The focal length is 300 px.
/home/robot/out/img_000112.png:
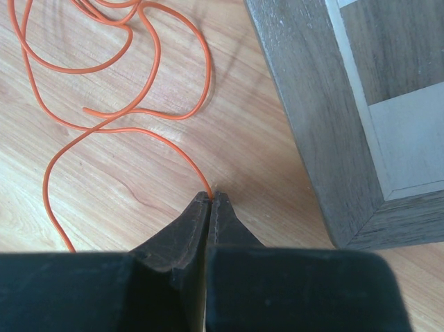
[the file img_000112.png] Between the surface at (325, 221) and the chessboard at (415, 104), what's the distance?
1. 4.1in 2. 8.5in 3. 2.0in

3.

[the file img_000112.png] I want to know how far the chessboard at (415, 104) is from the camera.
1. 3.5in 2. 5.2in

1.

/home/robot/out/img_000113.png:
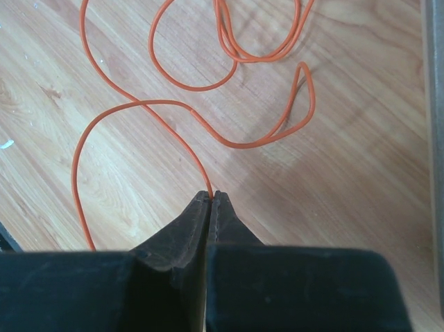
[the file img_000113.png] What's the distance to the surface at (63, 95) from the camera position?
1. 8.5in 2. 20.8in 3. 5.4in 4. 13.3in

1.

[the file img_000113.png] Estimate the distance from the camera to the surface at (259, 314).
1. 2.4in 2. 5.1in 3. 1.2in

3.

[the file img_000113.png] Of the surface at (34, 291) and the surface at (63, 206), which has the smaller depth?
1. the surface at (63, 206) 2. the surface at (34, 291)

2.

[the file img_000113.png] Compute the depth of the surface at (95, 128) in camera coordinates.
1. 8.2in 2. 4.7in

1.

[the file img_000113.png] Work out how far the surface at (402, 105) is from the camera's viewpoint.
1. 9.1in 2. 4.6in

2.

